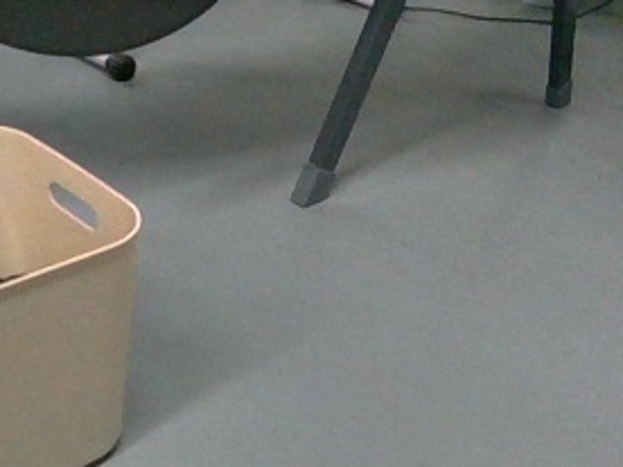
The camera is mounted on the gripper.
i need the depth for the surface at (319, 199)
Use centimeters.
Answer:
135.2 cm
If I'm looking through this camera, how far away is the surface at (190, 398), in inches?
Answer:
35.3 in
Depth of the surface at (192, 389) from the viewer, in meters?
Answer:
0.909 m
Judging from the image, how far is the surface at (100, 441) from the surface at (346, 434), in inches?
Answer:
9.5 in
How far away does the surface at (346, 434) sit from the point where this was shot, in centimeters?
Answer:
88.5 cm
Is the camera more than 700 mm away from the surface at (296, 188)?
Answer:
Yep
